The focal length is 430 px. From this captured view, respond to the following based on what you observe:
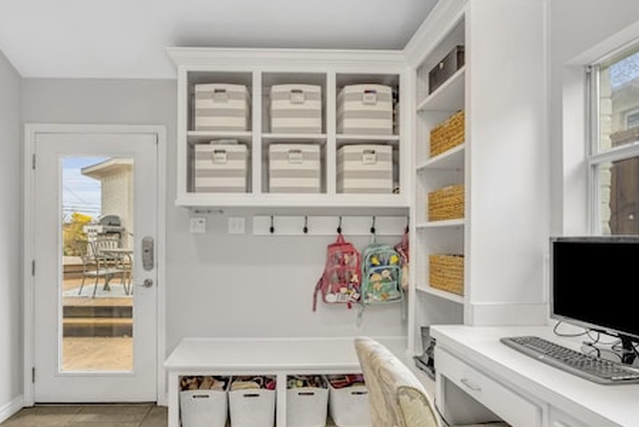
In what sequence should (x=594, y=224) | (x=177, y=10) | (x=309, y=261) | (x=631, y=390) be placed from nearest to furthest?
1. (x=631, y=390)
2. (x=594, y=224)
3. (x=177, y=10)
4. (x=309, y=261)

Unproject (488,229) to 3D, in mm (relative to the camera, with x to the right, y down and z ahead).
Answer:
(735, 77, 1980)

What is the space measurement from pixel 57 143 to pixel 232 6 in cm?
154

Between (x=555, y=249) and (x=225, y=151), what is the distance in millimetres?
1764

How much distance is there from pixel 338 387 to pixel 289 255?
0.92 meters

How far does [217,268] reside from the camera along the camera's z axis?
295cm

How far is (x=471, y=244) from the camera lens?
1.96m

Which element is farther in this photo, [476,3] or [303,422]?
[303,422]

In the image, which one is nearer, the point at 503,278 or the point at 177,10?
the point at 503,278

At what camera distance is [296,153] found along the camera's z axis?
8.71ft

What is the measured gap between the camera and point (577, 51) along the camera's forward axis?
1938mm

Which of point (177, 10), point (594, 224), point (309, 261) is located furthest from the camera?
point (309, 261)

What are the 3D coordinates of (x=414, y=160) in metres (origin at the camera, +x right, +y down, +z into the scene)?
(0.55, -0.31, 2.65)

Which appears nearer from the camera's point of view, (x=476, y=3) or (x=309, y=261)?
(x=476, y=3)

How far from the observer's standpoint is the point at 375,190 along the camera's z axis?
8.83 ft

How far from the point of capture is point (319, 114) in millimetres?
2677

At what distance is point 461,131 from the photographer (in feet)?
7.16

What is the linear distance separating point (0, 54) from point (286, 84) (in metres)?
1.87

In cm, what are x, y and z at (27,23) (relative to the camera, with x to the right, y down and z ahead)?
(-177, -115, 254)

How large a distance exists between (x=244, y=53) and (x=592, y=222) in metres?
1.99

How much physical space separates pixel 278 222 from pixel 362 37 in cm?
129

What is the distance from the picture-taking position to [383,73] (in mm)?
2733

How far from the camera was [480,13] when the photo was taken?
2.04 metres
